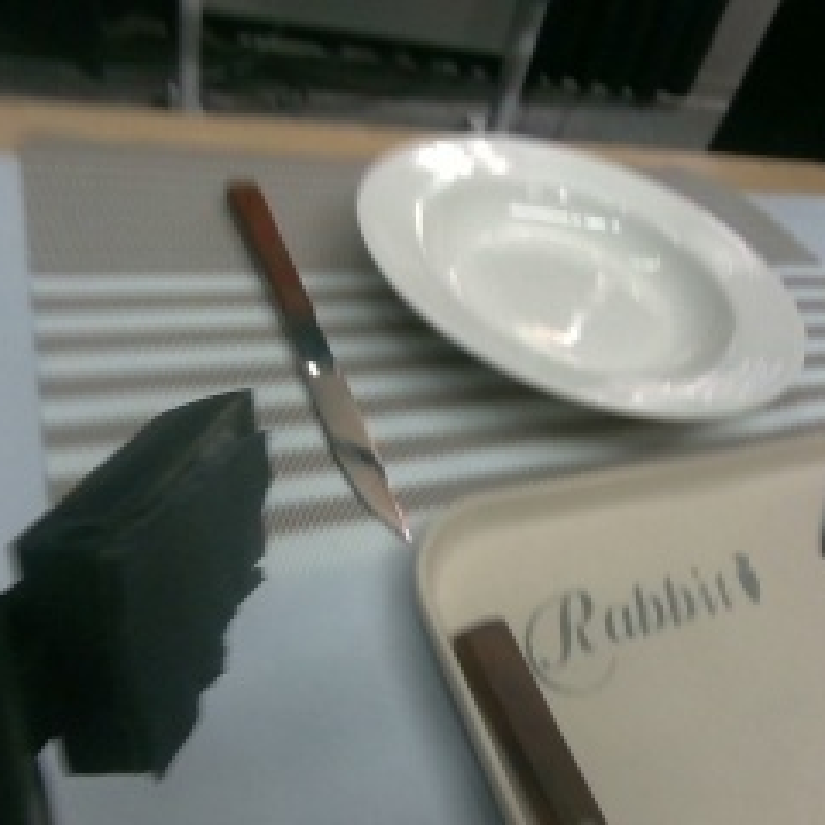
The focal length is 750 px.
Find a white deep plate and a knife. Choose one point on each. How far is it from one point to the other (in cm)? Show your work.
White deep plate: pixel (575, 273), depth ≈ 38.3 cm
Knife: pixel (317, 362), depth ≈ 28.8 cm
Offset in the image plane ≈ 12.3 cm
Depth offset = 38.3 - 28.8 = 9.5 cm
Total distance = √(offset in the image plane² + depth offset²) = √(12.3² + 9.5²) = 15.5 cm
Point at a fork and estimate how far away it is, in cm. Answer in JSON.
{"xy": [524, 723], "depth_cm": 20.6}
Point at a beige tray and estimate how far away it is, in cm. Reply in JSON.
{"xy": [709, 685], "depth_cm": 23.4}
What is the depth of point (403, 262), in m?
0.305
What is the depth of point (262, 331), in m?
0.297
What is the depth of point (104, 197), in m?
0.334
